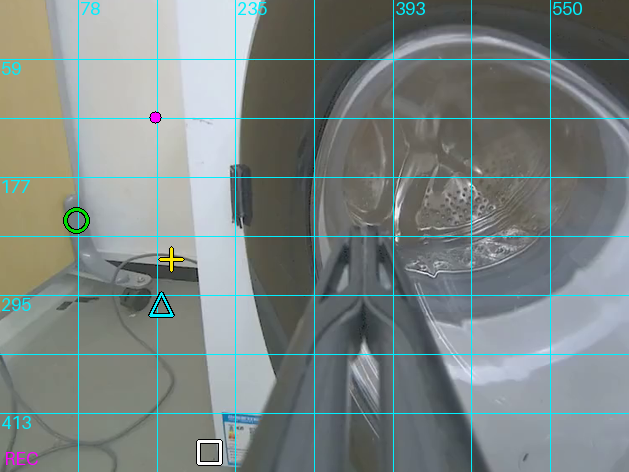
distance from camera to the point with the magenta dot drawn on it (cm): 98.6
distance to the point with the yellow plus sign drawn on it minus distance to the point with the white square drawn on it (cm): 44.3
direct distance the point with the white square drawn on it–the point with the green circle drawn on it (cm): 67.4
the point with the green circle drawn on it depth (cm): 107.3
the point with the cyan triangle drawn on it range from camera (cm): 107.9
